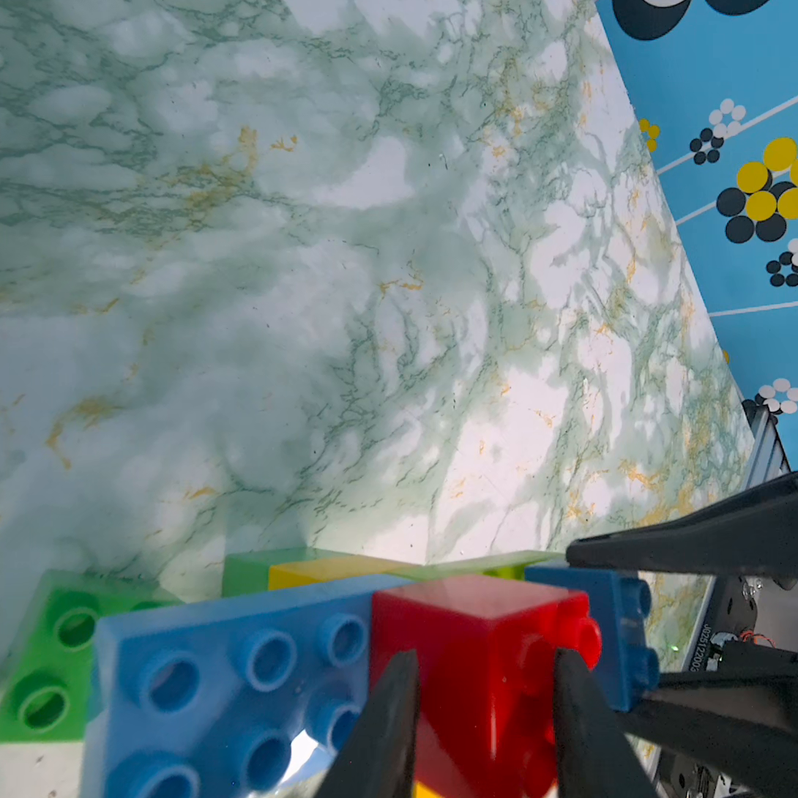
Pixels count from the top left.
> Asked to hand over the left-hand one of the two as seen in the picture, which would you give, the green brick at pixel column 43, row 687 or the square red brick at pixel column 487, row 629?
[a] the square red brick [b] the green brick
b
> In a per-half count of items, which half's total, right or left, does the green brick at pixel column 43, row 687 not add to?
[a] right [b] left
a
